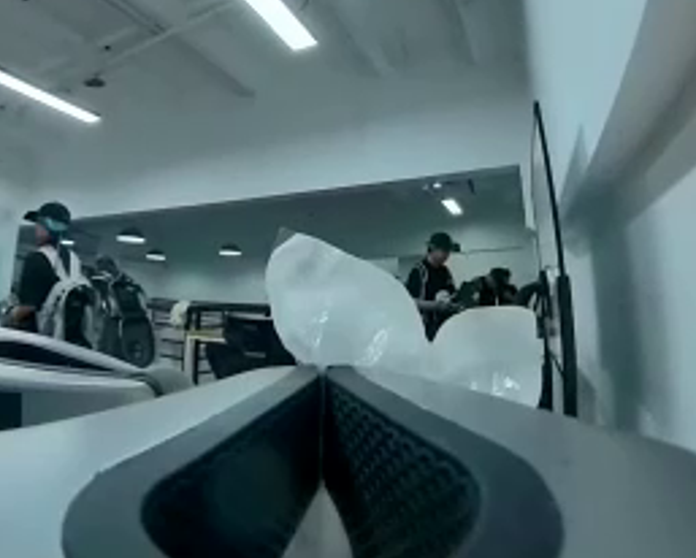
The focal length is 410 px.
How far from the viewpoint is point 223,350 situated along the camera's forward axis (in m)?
1.82

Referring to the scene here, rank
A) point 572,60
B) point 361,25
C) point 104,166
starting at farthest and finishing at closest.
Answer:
point 104,166 > point 361,25 > point 572,60

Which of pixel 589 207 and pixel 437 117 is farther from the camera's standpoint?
pixel 437 117

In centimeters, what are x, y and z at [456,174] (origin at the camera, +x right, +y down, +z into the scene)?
(96.5, -88.6, 346.1)

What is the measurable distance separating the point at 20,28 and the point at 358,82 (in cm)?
372.8

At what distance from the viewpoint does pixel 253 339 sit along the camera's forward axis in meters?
1.76

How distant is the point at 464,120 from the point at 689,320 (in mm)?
2911

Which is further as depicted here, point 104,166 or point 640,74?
point 104,166

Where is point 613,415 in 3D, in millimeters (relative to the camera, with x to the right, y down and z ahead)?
(1326, 755, 1941)

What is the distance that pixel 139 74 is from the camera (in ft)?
12.94

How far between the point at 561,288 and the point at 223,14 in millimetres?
3389

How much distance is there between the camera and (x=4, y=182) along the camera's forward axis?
18.850 feet

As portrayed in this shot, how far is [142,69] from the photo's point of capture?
3839mm

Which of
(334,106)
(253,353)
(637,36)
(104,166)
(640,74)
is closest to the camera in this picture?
(637,36)

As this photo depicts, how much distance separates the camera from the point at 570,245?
277.4 centimetres

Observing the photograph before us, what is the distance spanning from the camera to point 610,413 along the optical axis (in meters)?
2.01

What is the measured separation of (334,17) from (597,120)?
2701mm

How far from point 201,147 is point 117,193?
1.59 metres

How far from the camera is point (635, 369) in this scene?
4.862 ft

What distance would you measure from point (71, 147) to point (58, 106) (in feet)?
9.16

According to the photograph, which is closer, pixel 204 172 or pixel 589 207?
pixel 589 207

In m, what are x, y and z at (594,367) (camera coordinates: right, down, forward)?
(1.599, 0.643, 2.559)

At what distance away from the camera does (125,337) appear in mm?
3429
